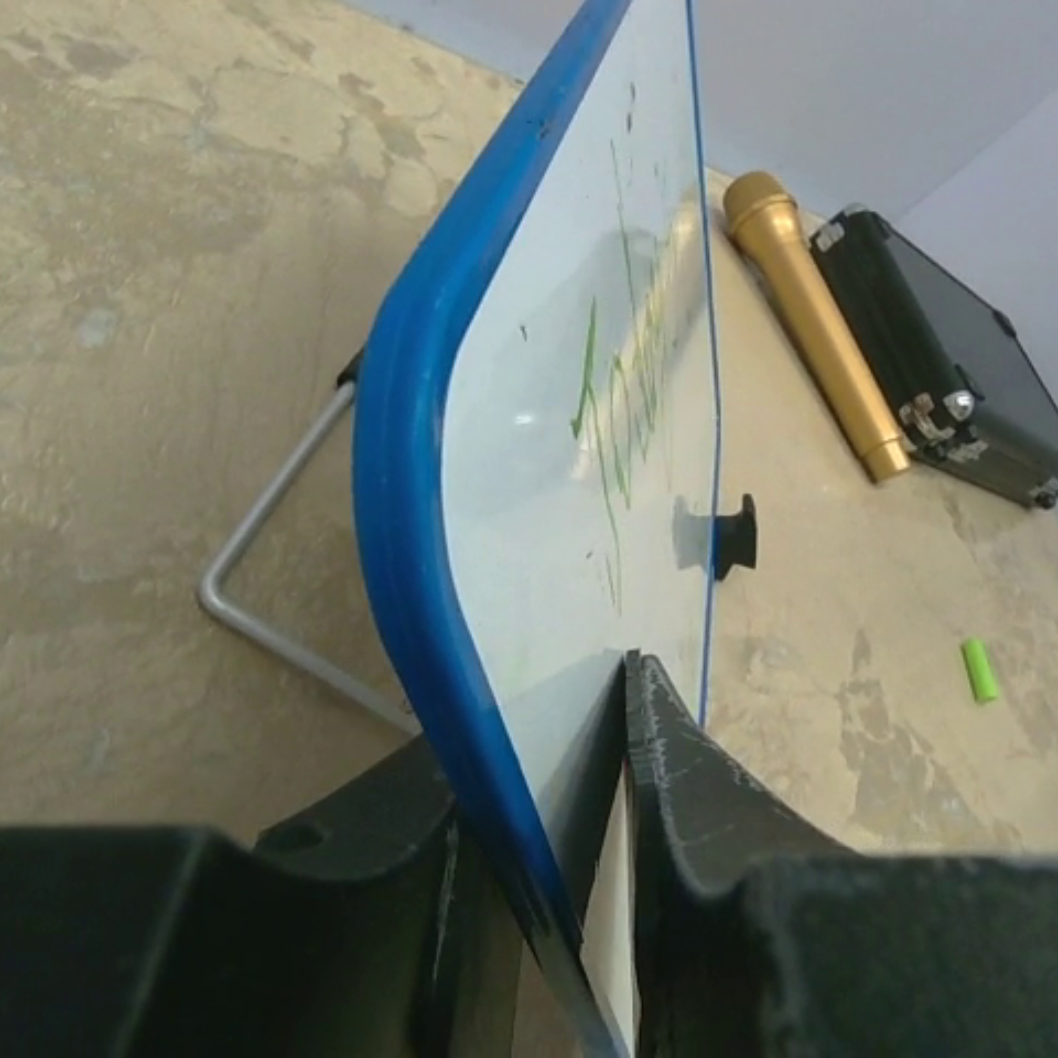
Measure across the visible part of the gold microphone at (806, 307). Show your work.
Real size ≈ 22.8 cm
Edge pixels: (742, 177), (890, 474)
Size in the image = √((890 − 742)² + (474 − 177)²) = 332 px
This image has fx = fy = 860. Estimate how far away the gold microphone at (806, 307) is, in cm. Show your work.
Depth = focal length × real size ÷ size in the image = 860 × 22.8 ÷ 332 = 59.1 cm
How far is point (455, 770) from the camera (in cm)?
8.0
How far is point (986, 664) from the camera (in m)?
0.522
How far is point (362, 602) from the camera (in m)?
0.245
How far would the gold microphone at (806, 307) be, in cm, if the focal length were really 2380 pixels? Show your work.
Depth = focal length × real size ÷ size in the image = 2380 × 22.8 ÷ 332 = 163.4 cm
